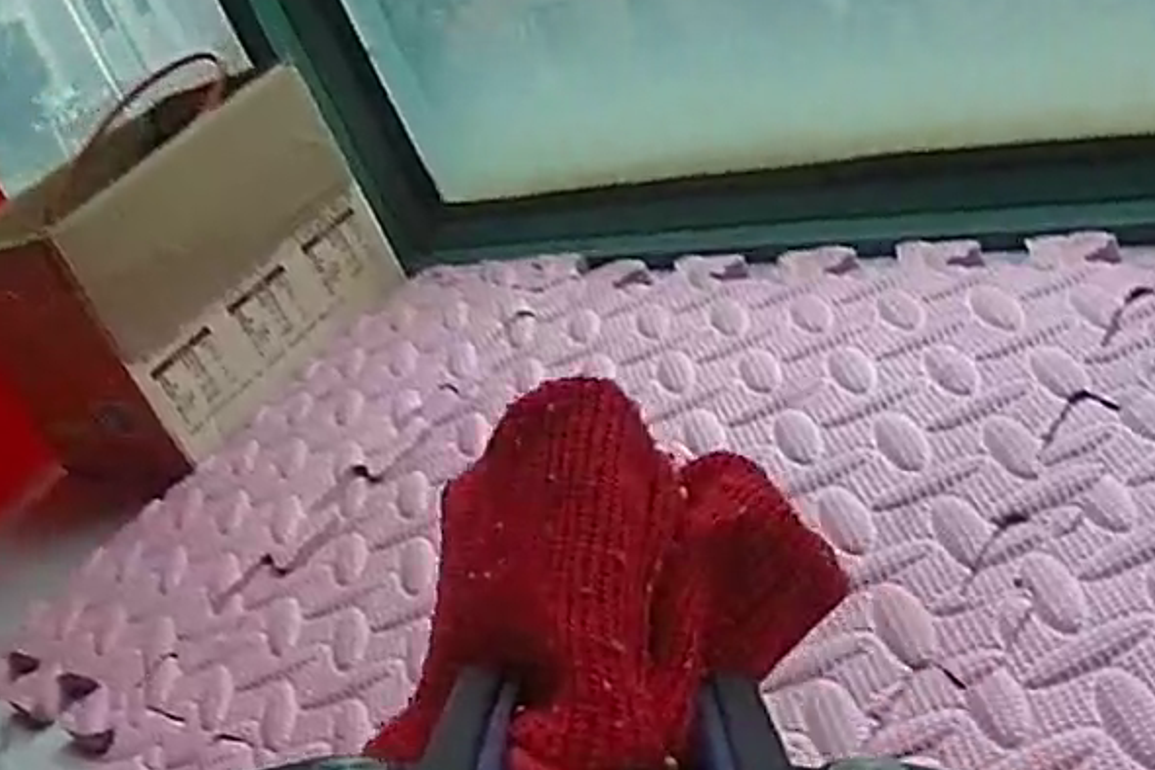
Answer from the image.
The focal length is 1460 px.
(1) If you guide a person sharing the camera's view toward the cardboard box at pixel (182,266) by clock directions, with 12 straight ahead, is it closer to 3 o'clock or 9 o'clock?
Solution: 9 o'clock
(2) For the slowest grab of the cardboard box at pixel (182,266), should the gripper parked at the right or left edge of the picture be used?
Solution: right
